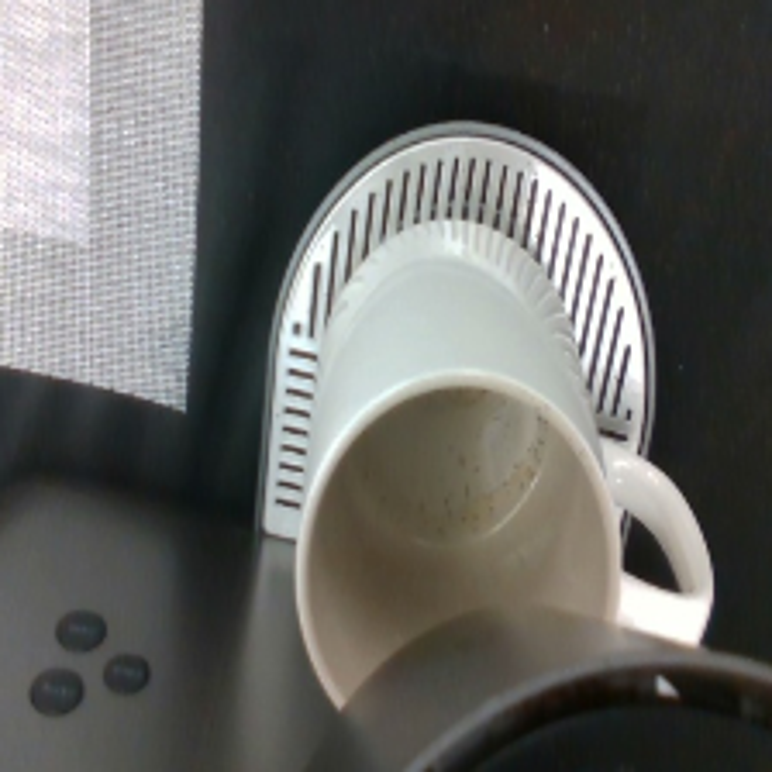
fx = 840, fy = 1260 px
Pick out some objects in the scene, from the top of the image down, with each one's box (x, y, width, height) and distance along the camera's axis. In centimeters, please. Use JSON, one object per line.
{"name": "silver woven placemat", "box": [0, 0, 200, 410], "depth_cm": 32.4}
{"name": "metal drip tray", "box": [255, 124, 400, 414], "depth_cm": 30.4}
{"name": "white mug", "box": [296, 221, 417, 486], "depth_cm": 32.8}

